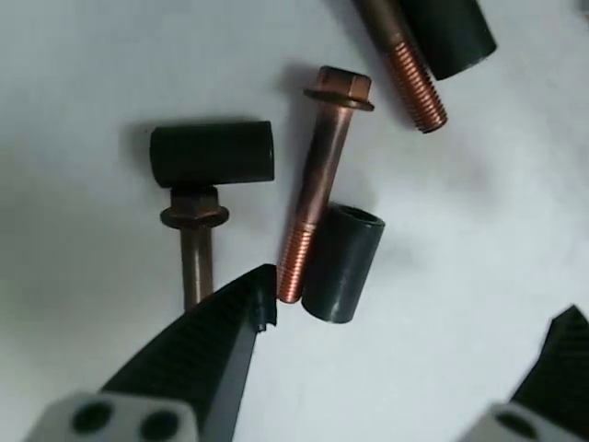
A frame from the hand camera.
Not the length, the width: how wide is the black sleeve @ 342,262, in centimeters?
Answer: That'd be about 1.8 centimeters.
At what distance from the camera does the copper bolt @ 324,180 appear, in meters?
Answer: That's 0.125 meters.
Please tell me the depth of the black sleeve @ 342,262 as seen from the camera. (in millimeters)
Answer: Around 128 millimeters.
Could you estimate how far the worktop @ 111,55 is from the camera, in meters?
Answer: Around 0.123 meters.
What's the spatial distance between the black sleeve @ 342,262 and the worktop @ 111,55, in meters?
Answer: Best guess: 0.092 meters.
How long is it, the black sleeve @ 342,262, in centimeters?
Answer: Best guess, 3.7 centimeters.
